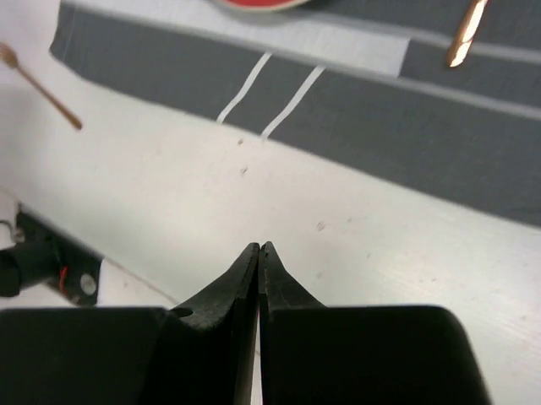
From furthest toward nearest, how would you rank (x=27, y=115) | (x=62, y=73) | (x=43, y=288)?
(x=43, y=288)
(x=27, y=115)
(x=62, y=73)

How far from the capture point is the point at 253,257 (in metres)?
0.120

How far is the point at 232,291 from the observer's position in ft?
0.291

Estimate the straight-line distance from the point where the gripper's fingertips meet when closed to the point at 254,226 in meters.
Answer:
0.179

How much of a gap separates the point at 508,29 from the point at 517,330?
0.204 m

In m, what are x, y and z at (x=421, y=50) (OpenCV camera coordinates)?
(0.102, -0.106, 0.227)

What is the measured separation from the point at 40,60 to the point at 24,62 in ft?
0.124

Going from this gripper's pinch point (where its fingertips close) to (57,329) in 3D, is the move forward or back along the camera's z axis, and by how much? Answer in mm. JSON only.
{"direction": "back", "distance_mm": 117}

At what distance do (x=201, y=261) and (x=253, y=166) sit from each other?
0.128 m

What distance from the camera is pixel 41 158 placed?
0.477m

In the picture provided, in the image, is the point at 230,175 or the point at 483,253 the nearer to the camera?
the point at 483,253

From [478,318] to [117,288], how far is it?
1.359ft

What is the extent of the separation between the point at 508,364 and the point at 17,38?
0.654 meters

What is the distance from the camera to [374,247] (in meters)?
0.275

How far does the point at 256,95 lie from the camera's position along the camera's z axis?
0.293 meters

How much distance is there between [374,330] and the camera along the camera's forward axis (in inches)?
1.26

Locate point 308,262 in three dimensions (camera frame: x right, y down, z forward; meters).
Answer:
(0.034, 0.053, 0.306)

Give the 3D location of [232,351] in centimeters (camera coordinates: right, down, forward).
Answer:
(-0.7, 2.4, 5.5)

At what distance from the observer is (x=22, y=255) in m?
0.440

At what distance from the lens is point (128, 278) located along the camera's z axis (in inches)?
17.05

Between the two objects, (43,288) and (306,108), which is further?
(43,288)

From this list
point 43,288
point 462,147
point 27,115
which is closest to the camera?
point 462,147

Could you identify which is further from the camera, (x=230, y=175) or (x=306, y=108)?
(x=230, y=175)

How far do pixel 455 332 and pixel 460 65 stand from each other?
23.9 cm

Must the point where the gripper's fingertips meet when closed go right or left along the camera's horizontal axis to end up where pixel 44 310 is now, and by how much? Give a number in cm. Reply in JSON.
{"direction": "left", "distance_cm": 1.8}

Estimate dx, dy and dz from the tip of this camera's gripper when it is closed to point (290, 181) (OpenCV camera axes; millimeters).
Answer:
(22, -40, 150)

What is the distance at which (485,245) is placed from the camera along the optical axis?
23.6cm
